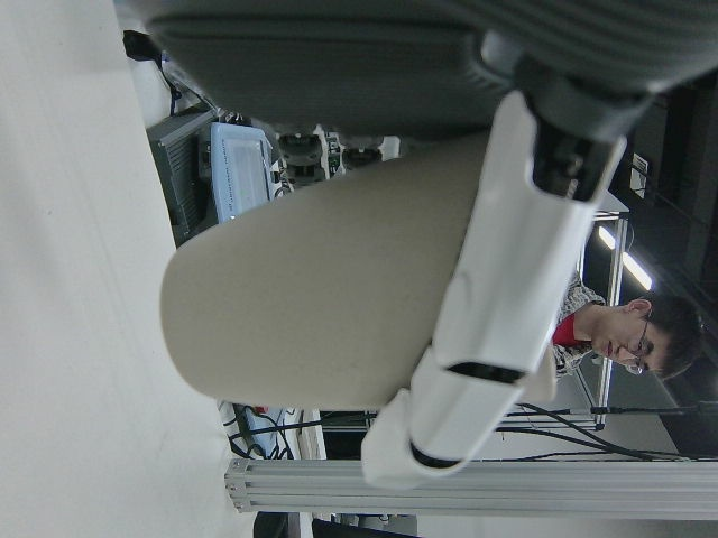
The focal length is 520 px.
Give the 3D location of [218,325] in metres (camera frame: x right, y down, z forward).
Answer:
(-0.033, 0.014, 0.121)

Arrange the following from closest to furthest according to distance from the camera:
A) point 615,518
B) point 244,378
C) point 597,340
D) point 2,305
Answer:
point 244,378 < point 2,305 < point 615,518 < point 597,340

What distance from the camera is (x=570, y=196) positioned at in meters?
0.074

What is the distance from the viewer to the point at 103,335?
0.432 metres

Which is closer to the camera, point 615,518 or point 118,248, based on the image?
point 118,248

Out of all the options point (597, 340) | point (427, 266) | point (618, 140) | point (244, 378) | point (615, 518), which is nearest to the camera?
point (618, 140)

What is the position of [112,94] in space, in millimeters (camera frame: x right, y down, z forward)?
(-219, -152, 457)

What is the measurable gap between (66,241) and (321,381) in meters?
0.354

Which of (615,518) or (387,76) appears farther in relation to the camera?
(615,518)

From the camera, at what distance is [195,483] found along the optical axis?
22.68 inches

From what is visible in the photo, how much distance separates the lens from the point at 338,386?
114mm

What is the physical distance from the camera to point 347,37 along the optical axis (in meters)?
0.073

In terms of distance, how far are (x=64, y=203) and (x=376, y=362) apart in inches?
14.59

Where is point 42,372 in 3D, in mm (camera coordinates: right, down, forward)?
(-224, 74, 364)

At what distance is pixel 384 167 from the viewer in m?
0.115

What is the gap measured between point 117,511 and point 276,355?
16.43 inches

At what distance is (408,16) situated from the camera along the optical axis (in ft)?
0.225

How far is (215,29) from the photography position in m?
0.073

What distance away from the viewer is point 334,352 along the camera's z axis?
0.111 m

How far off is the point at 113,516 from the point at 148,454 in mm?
64

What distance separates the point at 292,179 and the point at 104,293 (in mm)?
328

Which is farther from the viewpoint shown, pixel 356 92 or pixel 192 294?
pixel 192 294

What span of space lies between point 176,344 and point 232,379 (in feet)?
0.054
